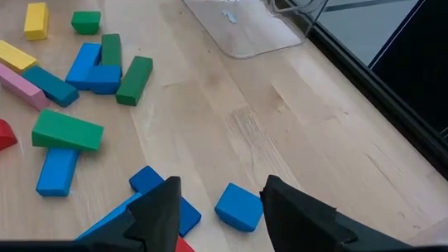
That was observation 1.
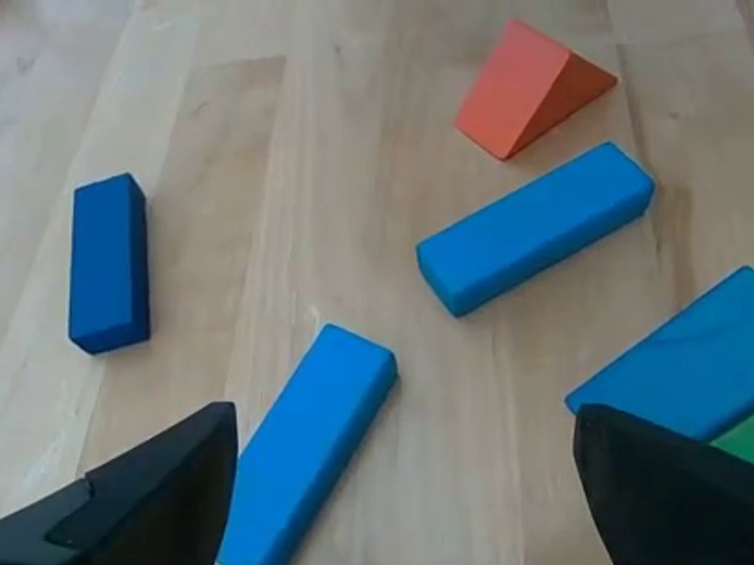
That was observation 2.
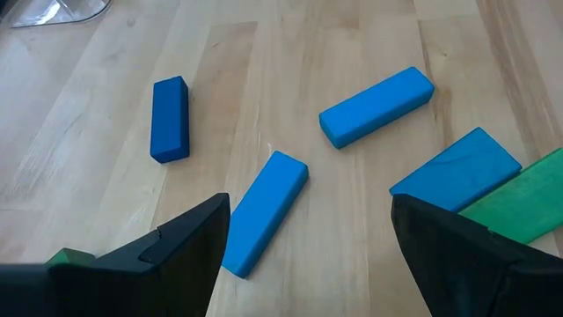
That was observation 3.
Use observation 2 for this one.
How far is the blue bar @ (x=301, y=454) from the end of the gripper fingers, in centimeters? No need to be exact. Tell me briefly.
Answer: About 6 centimeters from the blue bar @ (x=301, y=454).
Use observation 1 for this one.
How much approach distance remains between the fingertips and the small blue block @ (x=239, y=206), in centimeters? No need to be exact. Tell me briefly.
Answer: The small blue block @ (x=239, y=206) is 10 centimeters ahead.
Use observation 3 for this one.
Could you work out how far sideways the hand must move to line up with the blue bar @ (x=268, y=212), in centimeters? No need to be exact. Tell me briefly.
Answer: Around 2 centimeters left.
